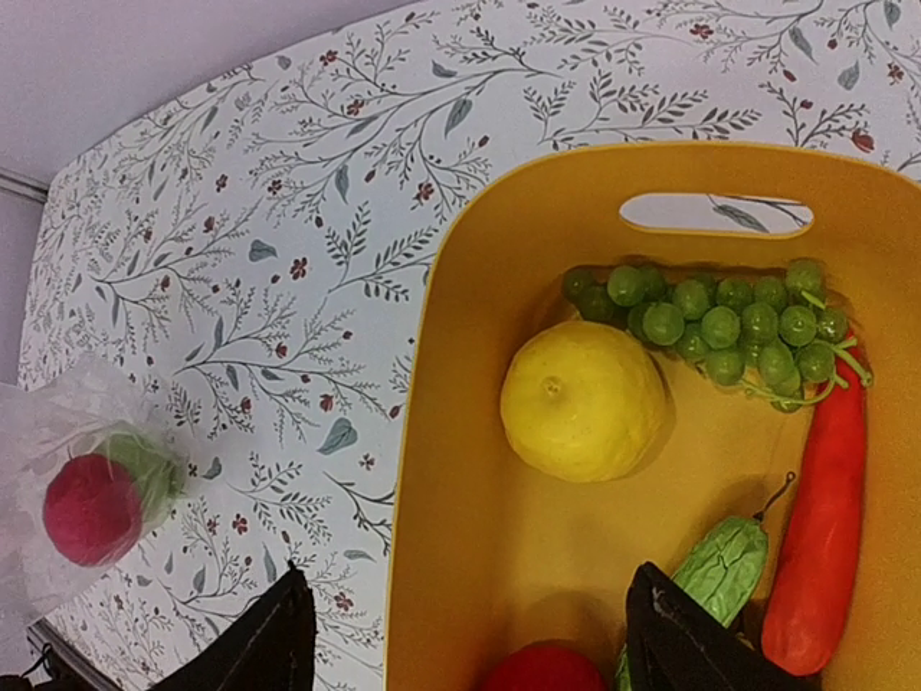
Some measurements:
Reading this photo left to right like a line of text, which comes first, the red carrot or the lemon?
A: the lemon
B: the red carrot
A: the lemon
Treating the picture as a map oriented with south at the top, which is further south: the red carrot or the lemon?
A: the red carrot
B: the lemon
B: the lemon
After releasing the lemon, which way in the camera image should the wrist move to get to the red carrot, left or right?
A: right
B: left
A: right
